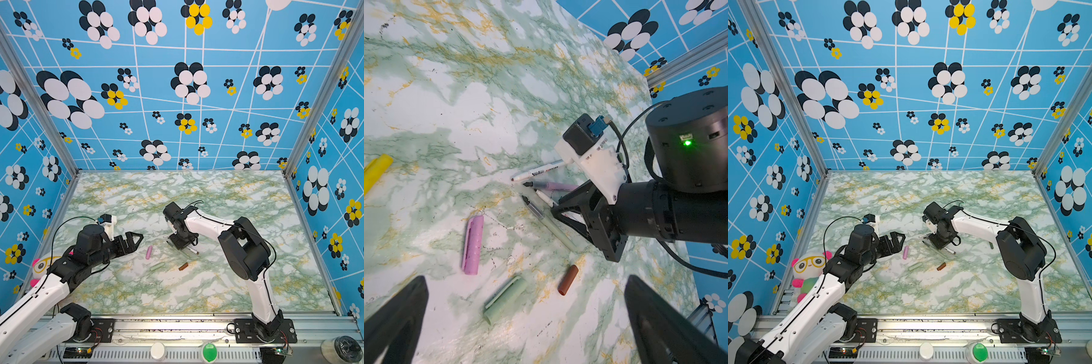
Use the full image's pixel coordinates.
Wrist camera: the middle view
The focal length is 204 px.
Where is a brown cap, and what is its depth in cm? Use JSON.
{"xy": [568, 279], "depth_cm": 29.0}
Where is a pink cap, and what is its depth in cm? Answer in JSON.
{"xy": [472, 244], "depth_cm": 21.8}
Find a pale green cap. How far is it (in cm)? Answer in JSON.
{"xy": [505, 299], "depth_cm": 22.6}
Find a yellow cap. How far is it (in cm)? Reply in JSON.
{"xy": [371, 176], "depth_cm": 17.8}
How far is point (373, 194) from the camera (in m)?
0.183
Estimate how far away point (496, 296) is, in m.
0.225
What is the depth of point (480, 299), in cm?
21.8
